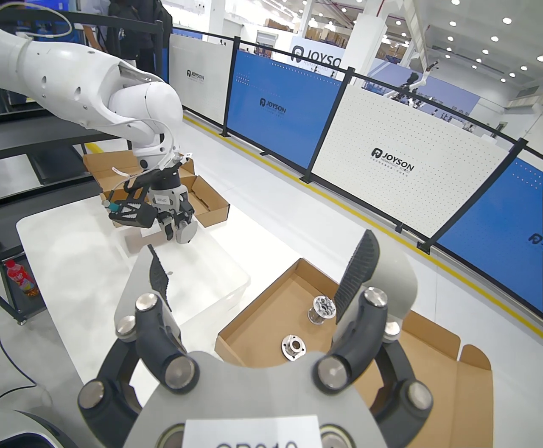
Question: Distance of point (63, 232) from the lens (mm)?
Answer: About 535 mm.

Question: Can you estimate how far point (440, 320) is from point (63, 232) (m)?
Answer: About 1.948 m.

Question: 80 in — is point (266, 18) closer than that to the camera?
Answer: No.

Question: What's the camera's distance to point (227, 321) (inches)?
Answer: About 18.1 in.

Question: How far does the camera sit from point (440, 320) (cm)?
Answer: About 128.7 cm.

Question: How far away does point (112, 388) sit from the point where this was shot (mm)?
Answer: About 66 mm.

